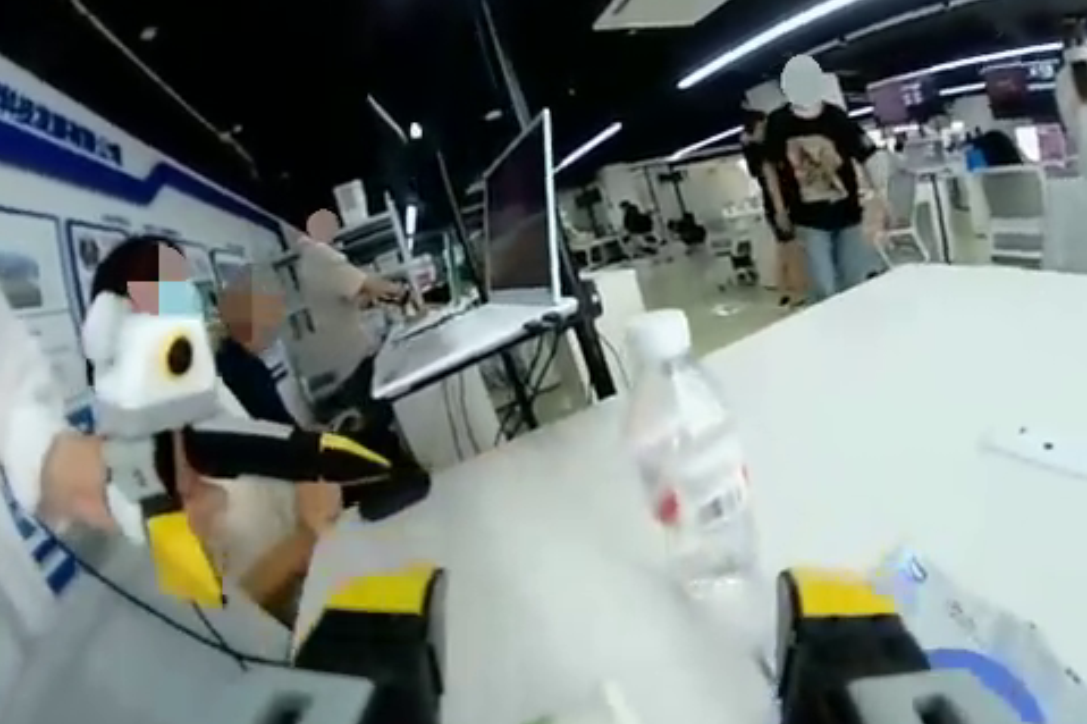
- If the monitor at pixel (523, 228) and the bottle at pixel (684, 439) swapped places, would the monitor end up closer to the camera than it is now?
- Yes.
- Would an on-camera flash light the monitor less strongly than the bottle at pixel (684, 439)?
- Yes.
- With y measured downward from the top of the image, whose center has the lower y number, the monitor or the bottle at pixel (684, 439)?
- The monitor.
